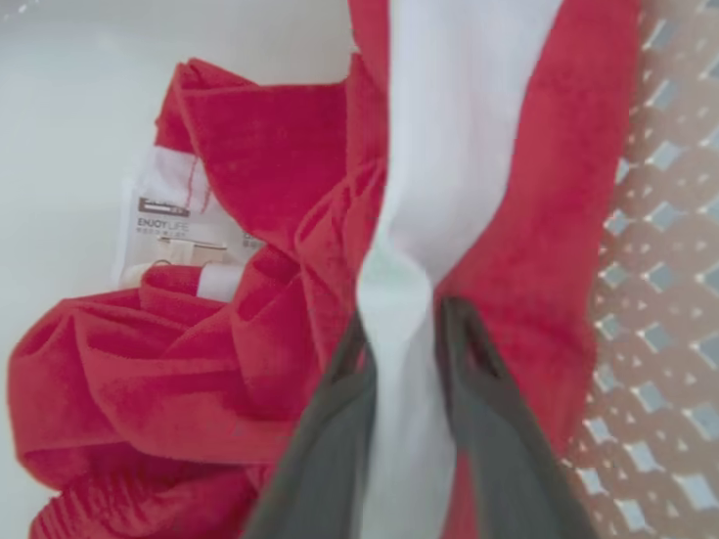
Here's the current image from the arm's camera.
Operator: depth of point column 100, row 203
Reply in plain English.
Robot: Looks like 7.2 inches.
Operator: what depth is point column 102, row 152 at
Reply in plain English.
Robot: 7.1 inches or so.
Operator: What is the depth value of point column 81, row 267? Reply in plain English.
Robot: Close to 7.2 inches.
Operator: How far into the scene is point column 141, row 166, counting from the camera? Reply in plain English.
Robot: Depth: 7.1 inches.
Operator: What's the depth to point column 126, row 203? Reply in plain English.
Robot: About 7.1 inches.
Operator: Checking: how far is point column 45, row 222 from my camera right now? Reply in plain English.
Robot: The camera is 7.2 inches from point column 45, row 222.
